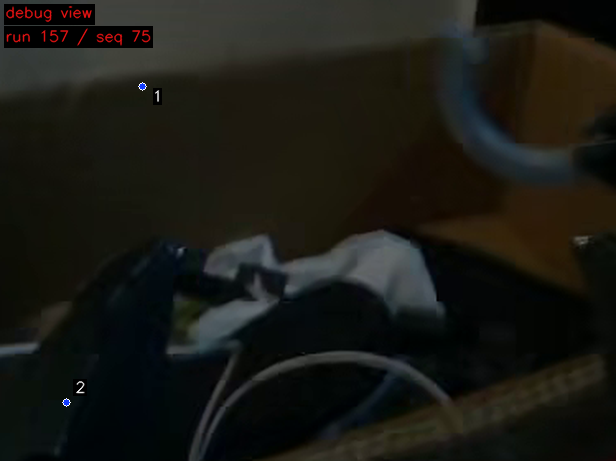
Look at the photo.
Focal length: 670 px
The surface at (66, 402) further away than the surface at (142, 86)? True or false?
False.

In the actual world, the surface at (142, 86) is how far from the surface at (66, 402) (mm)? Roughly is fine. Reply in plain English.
Estimated: 367 mm.

